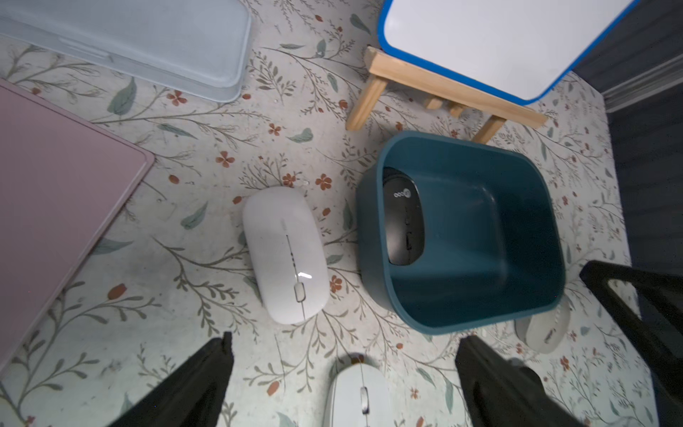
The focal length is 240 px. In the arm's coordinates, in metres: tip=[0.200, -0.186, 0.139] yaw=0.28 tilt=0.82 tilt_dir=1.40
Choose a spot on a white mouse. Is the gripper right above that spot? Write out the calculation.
White mouse: pixel (281, 227)
Where the gripper would land: (284, 313)
Gap right in the image ~ -0.009 m
Gap up in the image ~ 0.062 m
Image right, in the arm's axes = (cos(yaw), sin(yaw)) = (cos(0.28), sin(0.28)) = (0.961, 0.276)
Image up, in the arm's axes = (-sin(yaw), cos(yaw)) = (-0.276, 0.961)
Move = gap right * image right + gap up * image up = -0.009 * (0.961, 0.276) + 0.062 * (-0.276, 0.961) = (-0.026, 0.057) m
New position = tip + move = (0.200, -0.186) + (-0.026, 0.057) = (0.174, -0.129) m
Distance to move = sqrt((-0.026)**2 + 0.057**2) = 0.063 m
Lined up (within 0.02 m)? 0.063 >= 0.02, so no
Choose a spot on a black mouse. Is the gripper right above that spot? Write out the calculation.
Black mouse: pixel (404, 223)
Where the gripper would land: (284, 313)
Gap right in the image ~ 0.111 m
Gap up in the image ~ 0.074 m
Image right, in the arm's axes = (cos(yaw), sin(yaw)) = (cos(0.28), sin(0.28)) = (0.961, 0.276)
Image up, in the arm's axes = (-sin(yaw), cos(yaw)) = (-0.276, 0.961)
Move = gap right * image right + gap up * image up = 0.111 * (0.961, 0.276) + 0.074 * (-0.276, 0.961) = (0.086, 0.102) m
New position = tip + move = (0.200, -0.186) + (0.086, 0.102) = (0.286, -0.084) m
Distance to move = sqrt(0.086**2 + 0.102**2) = 0.133 m
Lined up (within 0.02 m)? 0.133 >= 0.02, so no
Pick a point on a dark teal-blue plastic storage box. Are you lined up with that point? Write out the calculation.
Dark teal-blue plastic storage box: pixel (487, 273)
Where the gripper would land: (284, 313)
Gap right in the image ~ 0.259 m
Gap up in the image ~ 0.030 m
Image right, in the arm's axes = (cos(yaw), sin(yaw)) = (cos(0.28), sin(0.28)) = (0.961, 0.276)
Image up, in the arm's axes = (-sin(yaw), cos(yaw)) = (-0.276, 0.961)
Move = gap right * image right + gap up * image up = 0.259 * (0.961, 0.276) + 0.030 * (-0.276, 0.961) = (0.241, 0.100) m
New position = tip + move = (0.200, -0.186) + (0.241, 0.100) = (0.441, -0.086) m
Distance to move = sqrt(0.241**2 + 0.100**2) = 0.261 m
Lined up (within 0.02 m)? 0.261 >= 0.02, so no
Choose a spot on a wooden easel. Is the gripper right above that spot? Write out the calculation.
Wooden easel: pixel (387, 68)
Where the gripper would land: (284, 313)
Gap right in the image ~ 0.060 m
Gap up in the image ~ 0.182 m
Image right, in the arm's axes = (cos(yaw), sin(yaw)) = (cos(0.28), sin(0.28)) = (0.961, 0.276)
Image up, in the arm's axes = (-sin(yaw), cos(yaw)) = (-0.276, 0.961)
Move = gap right * image right + gap up * image up = 0.060 * (0.961, 0.276) + 0.182 * (-0.276, 0.961) = (0.007, 0.191) m
New position = tip + move = (0.200, -0.186) + (0.007, 0.191) = (0.207, 0.005) m
Distance to move = sqrt(0.007**2 + 0.191**2) = 0.191 m
Lined up (within 0.02 m)? 0.191 >= 0.02, so no
